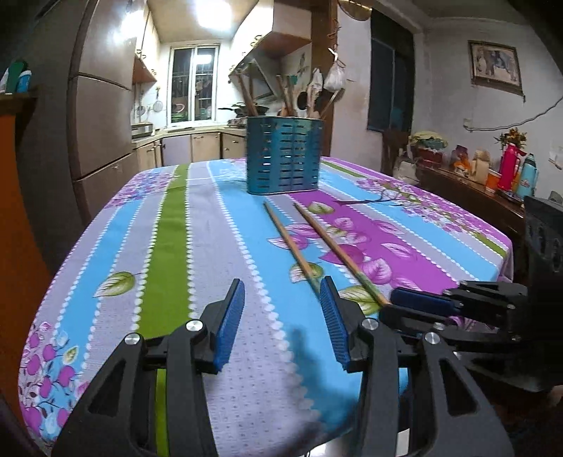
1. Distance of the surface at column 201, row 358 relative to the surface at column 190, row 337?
0.4 in.
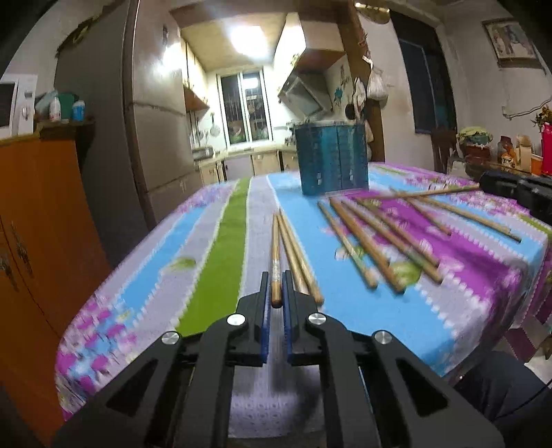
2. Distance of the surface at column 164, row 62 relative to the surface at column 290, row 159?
63.2 in.
